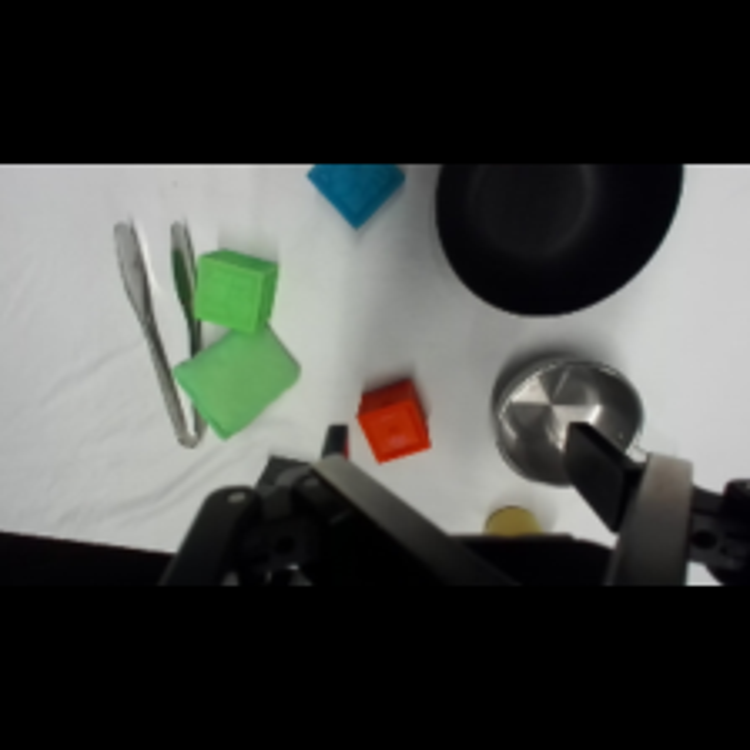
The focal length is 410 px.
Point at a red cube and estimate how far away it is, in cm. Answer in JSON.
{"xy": [393, 420], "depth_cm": 39.1}
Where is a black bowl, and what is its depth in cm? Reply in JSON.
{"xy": [557, 232], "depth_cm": 36.4}
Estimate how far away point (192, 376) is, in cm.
36.7
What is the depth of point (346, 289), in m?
0.397
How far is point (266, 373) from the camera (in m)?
0.400
